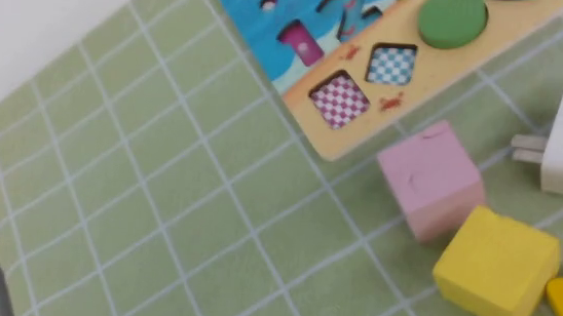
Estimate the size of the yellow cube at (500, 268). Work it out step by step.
True size ≈ 4.4 cm
Edges: (452, 239), (542, 293)
Size in pixels = sqrt((542 - 452)^2 + (293 - 239)^2) = 105 px
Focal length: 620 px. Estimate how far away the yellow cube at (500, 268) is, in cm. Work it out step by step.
Depth = focal length * true size / size in pixels = 620 * 4.4 / 105 = 26.0 cm
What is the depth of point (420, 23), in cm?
35.0
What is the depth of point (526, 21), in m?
0.334
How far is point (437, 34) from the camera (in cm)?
34.4
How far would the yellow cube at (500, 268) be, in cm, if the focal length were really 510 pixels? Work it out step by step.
Depth = focal length * true size / size in pixels = 510 * 4.4 / 105 = 21.4 cm
